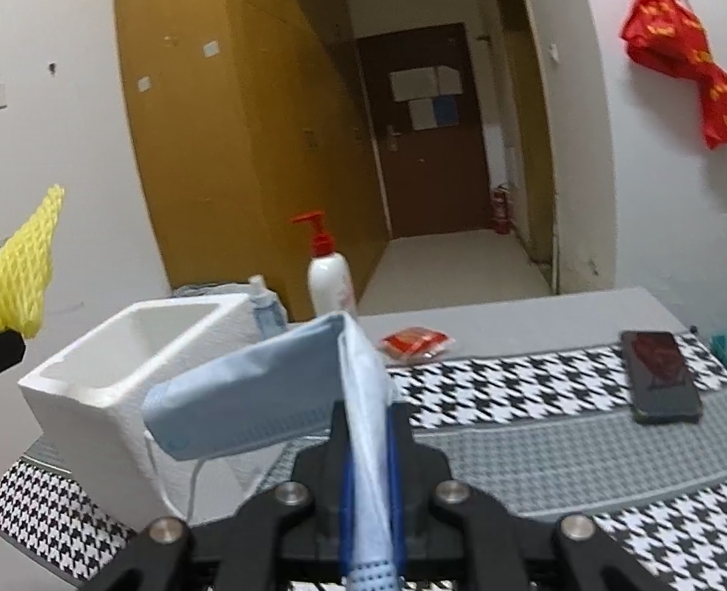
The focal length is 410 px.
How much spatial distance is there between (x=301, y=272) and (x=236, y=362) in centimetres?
173.0

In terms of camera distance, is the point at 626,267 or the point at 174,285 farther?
the point at 174,285

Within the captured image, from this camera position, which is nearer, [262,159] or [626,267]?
[626,267]

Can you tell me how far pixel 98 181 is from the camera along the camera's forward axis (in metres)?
1.338

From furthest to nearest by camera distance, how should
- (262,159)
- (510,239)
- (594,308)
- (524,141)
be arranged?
(510,239), (524,141), (262,159), (594,308)

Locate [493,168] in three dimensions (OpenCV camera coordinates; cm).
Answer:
(123.6, -121.7, 365.1)

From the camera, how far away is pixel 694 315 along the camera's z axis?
1.221m

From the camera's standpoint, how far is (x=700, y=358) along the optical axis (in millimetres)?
360

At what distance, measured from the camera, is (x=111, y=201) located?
1413mm

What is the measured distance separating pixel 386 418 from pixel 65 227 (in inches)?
61.09

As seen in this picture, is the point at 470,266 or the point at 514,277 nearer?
the point at 514,277

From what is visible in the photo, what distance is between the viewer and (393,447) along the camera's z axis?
95 millimetres

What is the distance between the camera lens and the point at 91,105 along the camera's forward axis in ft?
4.126

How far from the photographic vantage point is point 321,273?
1.543ft

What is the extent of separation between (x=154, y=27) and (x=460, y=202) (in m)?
3.142

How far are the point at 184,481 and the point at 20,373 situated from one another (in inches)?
46.65

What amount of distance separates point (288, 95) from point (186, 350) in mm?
1873

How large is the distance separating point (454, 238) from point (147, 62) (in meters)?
3.016

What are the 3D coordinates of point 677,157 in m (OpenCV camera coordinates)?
(1.070, -0.483, 1.035)

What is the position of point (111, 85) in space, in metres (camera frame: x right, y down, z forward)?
(-1.091, -0.917, 1.353)

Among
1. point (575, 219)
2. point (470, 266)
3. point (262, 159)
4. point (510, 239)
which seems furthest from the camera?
point (510, 239)

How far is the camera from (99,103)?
51.25 inches

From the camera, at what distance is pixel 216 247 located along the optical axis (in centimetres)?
164.9
